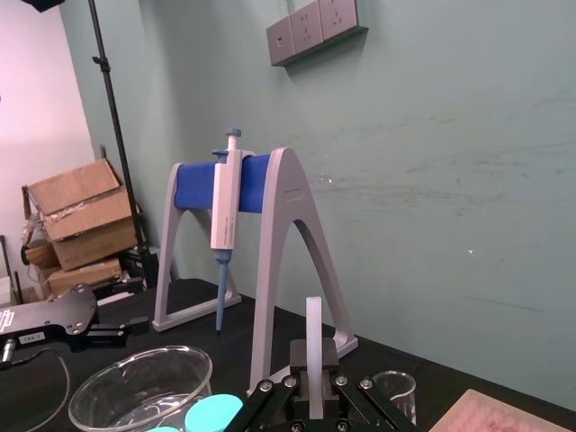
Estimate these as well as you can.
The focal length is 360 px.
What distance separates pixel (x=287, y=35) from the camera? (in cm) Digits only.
79.4
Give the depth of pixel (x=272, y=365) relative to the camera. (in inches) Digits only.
18.4
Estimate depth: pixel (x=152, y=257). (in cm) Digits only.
162.6
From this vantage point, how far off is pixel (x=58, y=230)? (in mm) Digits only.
1564
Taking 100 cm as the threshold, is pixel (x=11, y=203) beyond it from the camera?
yes
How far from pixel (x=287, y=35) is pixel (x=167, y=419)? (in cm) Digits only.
79.5
